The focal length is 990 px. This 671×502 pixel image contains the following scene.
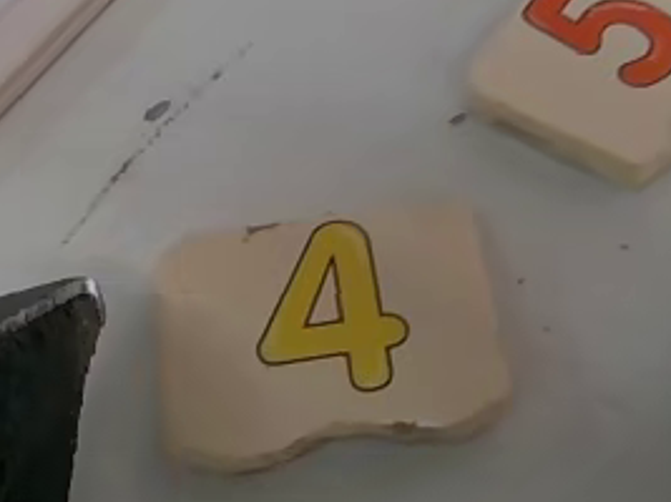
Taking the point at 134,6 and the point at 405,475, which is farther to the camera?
the point at 134,6

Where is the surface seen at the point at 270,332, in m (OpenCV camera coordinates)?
(-0.007, 0.009, 0.106)

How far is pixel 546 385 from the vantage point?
0.105 meters

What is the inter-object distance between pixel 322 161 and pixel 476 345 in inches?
1.28

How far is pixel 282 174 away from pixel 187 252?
0.055 ft

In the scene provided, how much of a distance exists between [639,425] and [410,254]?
3.0cm

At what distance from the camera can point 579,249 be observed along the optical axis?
11.4 centimetres

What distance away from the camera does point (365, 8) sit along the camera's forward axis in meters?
0.137

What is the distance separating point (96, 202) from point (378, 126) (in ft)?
0.119

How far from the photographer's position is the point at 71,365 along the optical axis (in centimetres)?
9.7

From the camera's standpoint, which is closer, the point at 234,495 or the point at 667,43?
the point at 234,495

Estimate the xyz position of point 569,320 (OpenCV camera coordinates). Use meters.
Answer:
(0.026, 0.008, 0.109)

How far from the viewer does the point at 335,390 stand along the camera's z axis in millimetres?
102

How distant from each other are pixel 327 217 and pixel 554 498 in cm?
3.9

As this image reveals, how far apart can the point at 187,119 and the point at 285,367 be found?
4.0 cm

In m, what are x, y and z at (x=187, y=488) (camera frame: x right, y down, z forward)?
(-0.015, 0.024, 0.100)

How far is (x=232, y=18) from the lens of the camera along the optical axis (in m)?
0.137

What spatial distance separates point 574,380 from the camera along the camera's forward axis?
0.105 meters

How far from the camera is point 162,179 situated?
123 millimetres

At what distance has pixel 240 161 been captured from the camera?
0.124 metres

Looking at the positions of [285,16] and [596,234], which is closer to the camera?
[596,234]
